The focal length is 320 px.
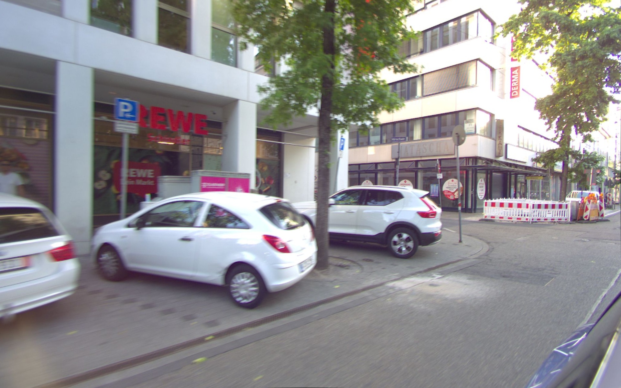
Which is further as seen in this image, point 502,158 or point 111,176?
point 502,158

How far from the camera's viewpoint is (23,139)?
8818 mm

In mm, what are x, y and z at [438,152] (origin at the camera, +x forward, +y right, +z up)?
(22396, 9204, 2532)

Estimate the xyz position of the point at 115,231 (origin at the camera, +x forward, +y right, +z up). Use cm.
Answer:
(515, -306, -63)

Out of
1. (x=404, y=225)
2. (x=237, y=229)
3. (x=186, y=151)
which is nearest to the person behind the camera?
(x=237, y=229)

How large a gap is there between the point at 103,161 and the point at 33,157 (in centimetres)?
168

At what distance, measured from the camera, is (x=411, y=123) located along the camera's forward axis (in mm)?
26730

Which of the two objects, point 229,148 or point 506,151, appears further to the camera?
point 506,151

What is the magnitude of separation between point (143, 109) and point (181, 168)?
13.0 ft

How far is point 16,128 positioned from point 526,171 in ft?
96.7

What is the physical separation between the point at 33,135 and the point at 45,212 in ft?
23.1

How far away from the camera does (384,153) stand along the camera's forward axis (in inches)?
1023

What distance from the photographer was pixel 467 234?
11604mm

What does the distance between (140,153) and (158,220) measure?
6.29m

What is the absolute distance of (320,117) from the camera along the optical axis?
255 inches

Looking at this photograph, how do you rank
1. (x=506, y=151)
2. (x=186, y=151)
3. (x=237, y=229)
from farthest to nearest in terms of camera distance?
1. (x=506, y=151)
2. (x=186, y=151)
3. (x=237, y=229)

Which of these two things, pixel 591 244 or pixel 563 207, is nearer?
pixel 591 244

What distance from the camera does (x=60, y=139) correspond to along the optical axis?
642 centimetres

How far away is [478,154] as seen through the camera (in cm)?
2051

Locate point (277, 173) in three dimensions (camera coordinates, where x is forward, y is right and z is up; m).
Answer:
(14.40, -1.28, 0.73)

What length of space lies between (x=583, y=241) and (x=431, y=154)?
13735 mm

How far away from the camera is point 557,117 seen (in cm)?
1853

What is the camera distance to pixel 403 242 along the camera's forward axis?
24.9 ft
